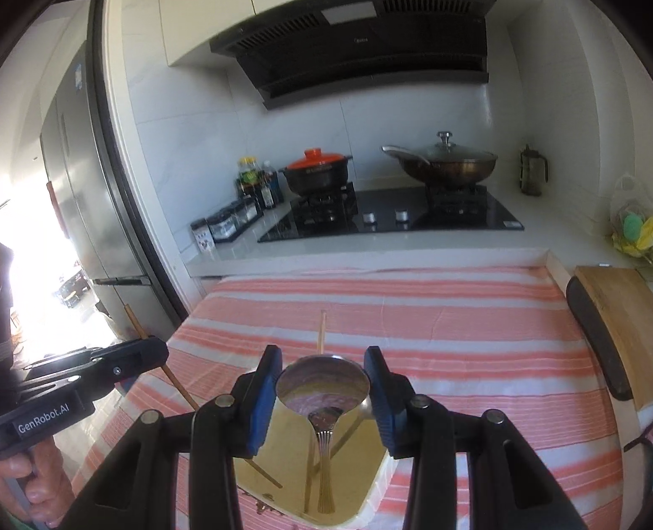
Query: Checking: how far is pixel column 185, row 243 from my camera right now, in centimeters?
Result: 76.8 cm
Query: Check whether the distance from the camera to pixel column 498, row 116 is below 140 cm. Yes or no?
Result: Yes
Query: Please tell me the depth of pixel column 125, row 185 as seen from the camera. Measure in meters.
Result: 0.566 m
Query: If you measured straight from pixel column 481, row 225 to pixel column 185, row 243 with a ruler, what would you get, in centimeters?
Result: 88.6 cm
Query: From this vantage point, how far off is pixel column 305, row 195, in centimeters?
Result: 82.4 cm
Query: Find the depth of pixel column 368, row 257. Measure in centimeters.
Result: 57.4 cm
